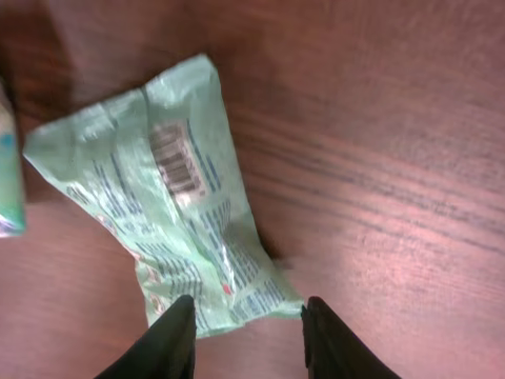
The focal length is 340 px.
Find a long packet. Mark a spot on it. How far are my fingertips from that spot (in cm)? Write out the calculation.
Where the fingertips would meet: at (247, 313), depth ≈ 9.5 cm
Long packet: at (136, 156), depth ≈ 12.7 cm
Forward = object depth - fingertip depth = 12.7 - 9.5 = 3.2 cm
Right of the fingertips ≈ -4.1 cm
Down from the fingertips ≈ -4.7 cm
Total distance = √(forward² + right² + down²) = √(3.2² + (-4.1)² + (-4.7)²) = 7.0 cm
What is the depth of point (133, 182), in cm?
13.1
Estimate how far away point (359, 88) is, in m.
0.124
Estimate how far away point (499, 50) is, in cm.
11.1
